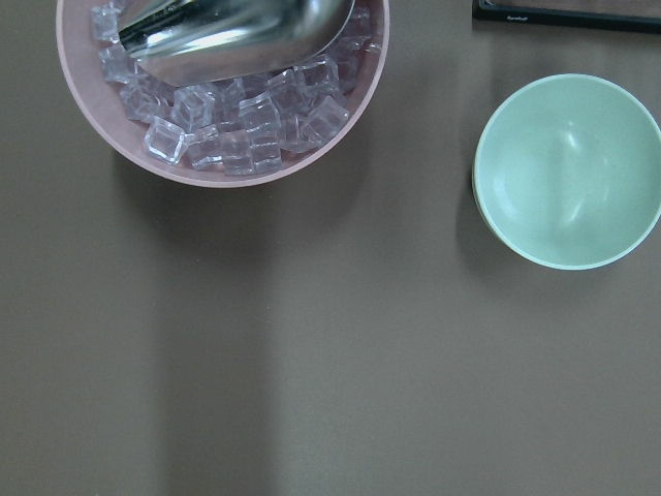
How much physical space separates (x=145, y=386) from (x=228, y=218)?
15.1 centimetres

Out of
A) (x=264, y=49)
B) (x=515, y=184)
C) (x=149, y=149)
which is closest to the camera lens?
(x=264, y=49)

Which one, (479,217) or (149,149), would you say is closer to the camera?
(149,149)

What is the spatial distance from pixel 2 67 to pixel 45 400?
271 millimetres

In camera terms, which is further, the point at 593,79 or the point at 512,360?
the point at 512,360

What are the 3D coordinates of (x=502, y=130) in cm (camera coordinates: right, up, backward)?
(12.8, 8.7, -35.7)

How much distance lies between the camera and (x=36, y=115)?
384 mm

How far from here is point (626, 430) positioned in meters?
0.39

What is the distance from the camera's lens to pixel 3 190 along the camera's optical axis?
38.3 cm

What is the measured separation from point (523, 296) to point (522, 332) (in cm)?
2.9

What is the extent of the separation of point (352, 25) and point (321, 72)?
0.121 ft

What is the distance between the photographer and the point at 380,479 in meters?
0.39

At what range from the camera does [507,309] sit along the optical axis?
388 millimetres

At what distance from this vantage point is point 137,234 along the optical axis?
38.4 cm

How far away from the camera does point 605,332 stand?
388 mm

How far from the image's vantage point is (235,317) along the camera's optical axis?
385mm

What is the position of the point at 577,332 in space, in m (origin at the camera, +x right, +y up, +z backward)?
(0.200, -0.070, -0.388)

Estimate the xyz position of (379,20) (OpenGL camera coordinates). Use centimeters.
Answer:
(3.0, 14.3, -30.1)

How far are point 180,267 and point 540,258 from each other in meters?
0.27

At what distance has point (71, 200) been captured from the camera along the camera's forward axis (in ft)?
1.26

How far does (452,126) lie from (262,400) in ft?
0.89

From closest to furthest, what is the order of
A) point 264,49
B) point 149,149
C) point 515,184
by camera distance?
point 264,49, point 149,149, point 515,184

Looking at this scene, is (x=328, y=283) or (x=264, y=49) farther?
(x=328, y=283)
